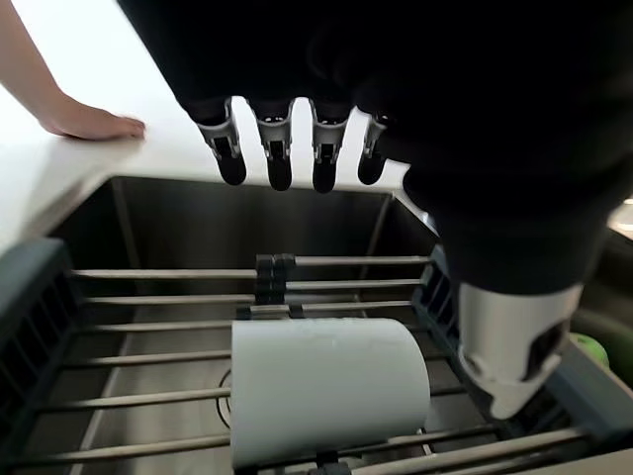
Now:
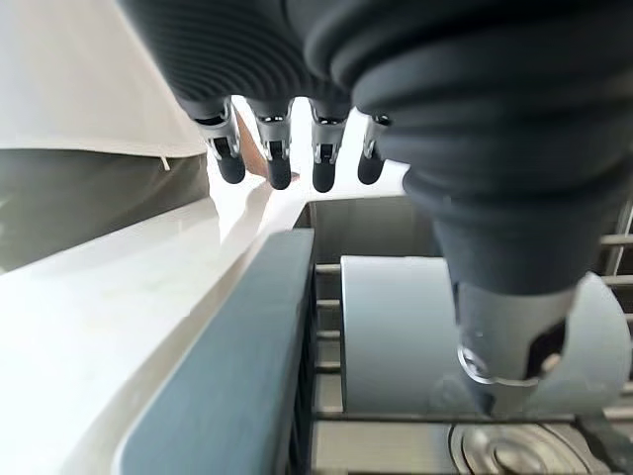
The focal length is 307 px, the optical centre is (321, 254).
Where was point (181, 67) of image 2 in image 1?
on the gripper
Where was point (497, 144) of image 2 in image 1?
on the gripper
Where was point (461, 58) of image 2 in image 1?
on the gripper
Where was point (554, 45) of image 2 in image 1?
on the gripper
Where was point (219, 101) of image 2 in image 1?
on the gripper
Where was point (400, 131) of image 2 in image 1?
on the gripper
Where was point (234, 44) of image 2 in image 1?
on the gripper
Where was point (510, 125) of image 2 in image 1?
on the gripper
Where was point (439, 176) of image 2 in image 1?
on the gripper
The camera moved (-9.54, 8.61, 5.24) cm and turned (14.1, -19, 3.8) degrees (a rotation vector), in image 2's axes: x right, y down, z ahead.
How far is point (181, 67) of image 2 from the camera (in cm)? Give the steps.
Same point in image 1: it moves with the camera, so can't triangulate
Estimated depth ≈ 7.8 cm
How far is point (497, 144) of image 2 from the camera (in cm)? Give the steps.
Same point in image 1: it moves with the camera, so can't triangulate
Estimated depth ≈ 5.2 cm
